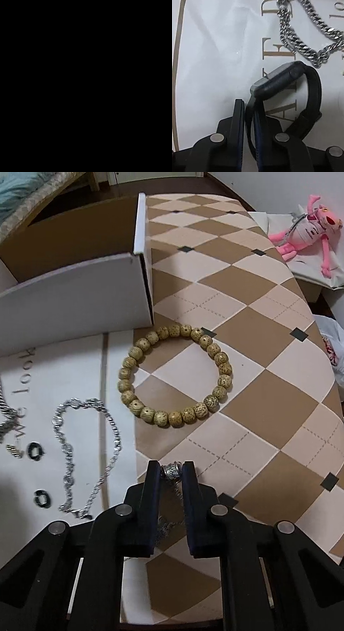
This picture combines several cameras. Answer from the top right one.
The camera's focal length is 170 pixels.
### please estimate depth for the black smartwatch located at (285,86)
4.5 inches

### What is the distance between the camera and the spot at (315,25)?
5.5 inches

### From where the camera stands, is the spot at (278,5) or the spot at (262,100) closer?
the spot at (262,100)

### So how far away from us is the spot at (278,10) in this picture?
5.4 inches

